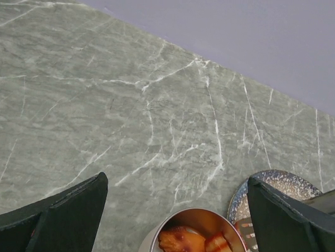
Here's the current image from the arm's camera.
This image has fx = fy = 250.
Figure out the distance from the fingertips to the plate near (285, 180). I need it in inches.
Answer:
13.5 inches
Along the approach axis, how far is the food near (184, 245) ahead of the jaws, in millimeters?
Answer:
18 millimeters
